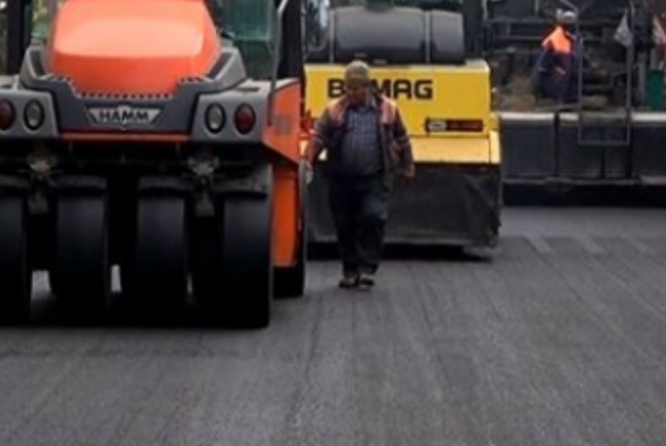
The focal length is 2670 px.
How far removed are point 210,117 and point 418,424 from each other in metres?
4.71

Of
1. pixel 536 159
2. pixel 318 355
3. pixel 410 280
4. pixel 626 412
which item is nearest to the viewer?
pixel 626 412

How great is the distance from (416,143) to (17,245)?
7.89 meters

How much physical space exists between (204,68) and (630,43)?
16897 mm

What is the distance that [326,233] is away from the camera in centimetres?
2365

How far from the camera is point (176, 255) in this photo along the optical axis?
1694 cm

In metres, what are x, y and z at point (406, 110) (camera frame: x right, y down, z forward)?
(0.67, -1.02, 24.39)

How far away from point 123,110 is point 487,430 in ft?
17.1

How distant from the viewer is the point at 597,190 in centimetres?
3399

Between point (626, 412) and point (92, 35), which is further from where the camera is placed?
point (92, 35)

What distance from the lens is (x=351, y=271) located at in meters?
20.5

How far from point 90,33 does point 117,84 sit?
448 mm

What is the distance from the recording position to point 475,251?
2488cm

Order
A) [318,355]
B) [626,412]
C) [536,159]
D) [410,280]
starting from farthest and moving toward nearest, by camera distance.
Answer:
[536,159] > [410,280] > [318,355] > [626,412]

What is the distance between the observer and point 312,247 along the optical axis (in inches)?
951

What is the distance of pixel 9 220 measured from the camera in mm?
16904

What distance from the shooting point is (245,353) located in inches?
616

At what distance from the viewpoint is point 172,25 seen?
17187mm

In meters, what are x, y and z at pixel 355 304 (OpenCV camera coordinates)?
(0.16, 0.59, 19.17)

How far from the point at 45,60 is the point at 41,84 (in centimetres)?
39

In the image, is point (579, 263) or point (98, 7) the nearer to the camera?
point (98, 7)

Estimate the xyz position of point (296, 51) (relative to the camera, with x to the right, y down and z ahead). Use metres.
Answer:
(-0.25, -1.18, 18.43)
